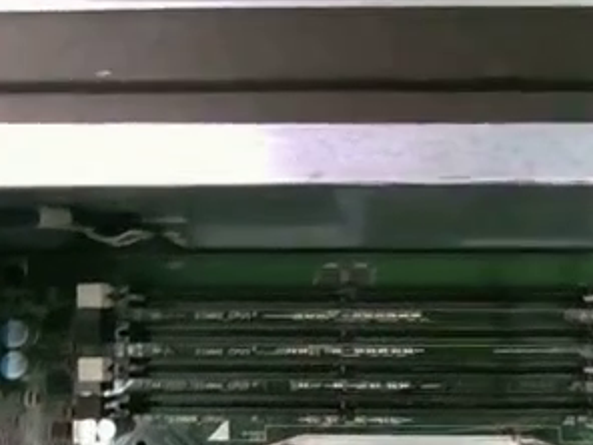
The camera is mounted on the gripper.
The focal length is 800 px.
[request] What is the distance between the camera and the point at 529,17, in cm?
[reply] 8.4cm.
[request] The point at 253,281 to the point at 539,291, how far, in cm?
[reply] 8.3cm.
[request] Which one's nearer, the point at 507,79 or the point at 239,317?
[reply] The point at 507,79.
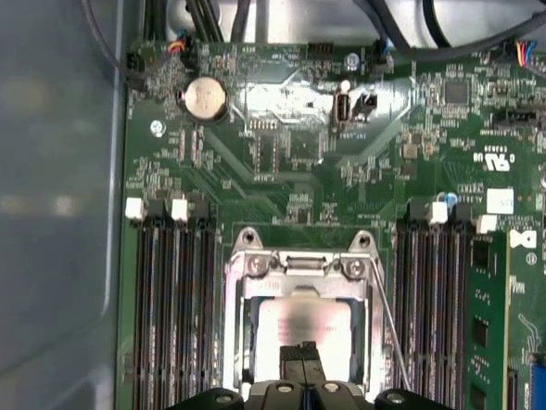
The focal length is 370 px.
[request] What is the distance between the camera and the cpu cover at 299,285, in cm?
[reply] 17.0cm.
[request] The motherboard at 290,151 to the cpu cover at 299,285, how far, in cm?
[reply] 6.4cm.
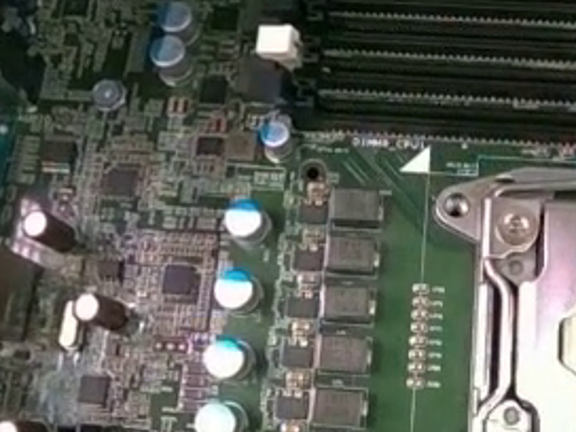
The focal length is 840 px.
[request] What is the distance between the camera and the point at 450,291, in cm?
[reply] 17.6cm.
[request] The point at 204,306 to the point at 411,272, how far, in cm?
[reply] 4.5cm.
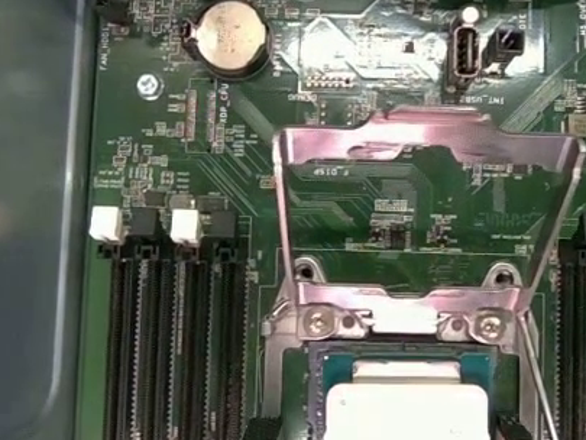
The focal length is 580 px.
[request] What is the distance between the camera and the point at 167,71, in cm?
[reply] 16.9cm.
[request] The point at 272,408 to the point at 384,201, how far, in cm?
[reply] 6.5cm.
